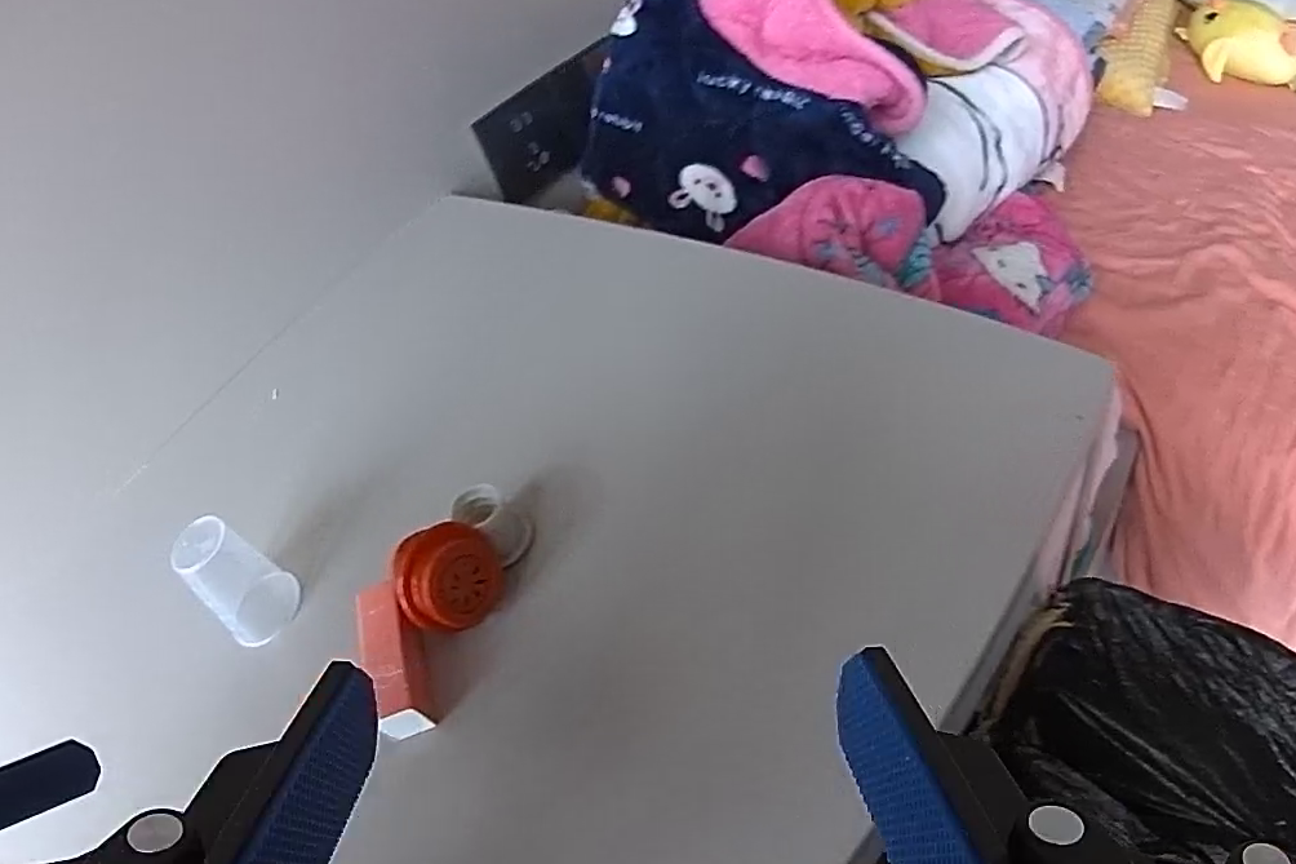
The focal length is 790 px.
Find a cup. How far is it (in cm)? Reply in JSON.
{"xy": [222, 568], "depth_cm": 32.1}
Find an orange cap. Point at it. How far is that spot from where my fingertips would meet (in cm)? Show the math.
Where the fingertips would meet: at (615, 686), depth ≈ 12.9 cm
Orange cap: at (445, 575), depth ≈ 29.3 cm
Ahead = object depth - fingertip depth = 29.3 - 12.9 = 16.4 cm
Right of the fingertips ≈ -6.3 cm
Down from the fingertips ≈ 0.4 cm
Distance = sqrt(ahead^2 + right^2 + down^2) = sqrt(16.4^2 + (-6.3)^2 + 0.4^2) = 17.6 cm
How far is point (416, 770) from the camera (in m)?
0.280
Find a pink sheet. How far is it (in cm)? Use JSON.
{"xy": [1248, 260], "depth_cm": 63.0}
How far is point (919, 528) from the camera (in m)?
0.280
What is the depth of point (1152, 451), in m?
0.606
